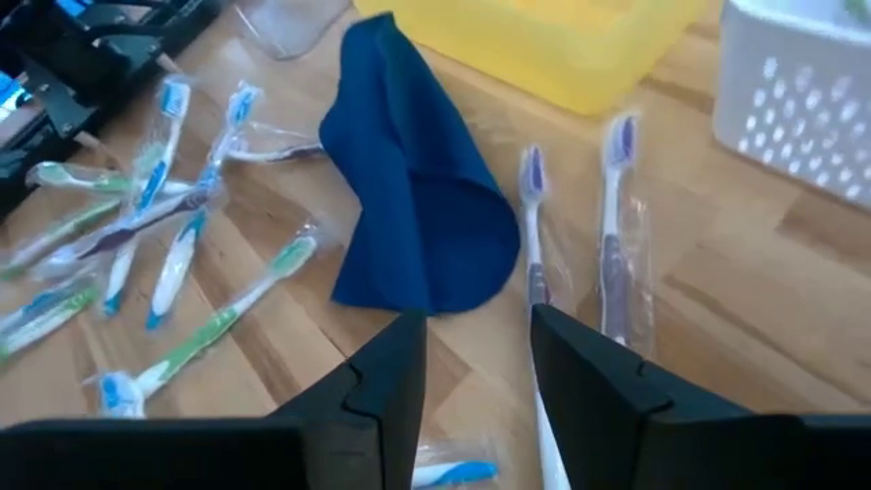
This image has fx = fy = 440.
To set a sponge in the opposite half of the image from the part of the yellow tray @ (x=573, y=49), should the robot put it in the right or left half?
left
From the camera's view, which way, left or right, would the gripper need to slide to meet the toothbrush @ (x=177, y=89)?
left
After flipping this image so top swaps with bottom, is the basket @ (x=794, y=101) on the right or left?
right
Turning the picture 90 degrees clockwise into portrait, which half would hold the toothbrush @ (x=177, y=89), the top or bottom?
top
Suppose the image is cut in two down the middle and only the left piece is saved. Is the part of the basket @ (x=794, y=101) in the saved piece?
no
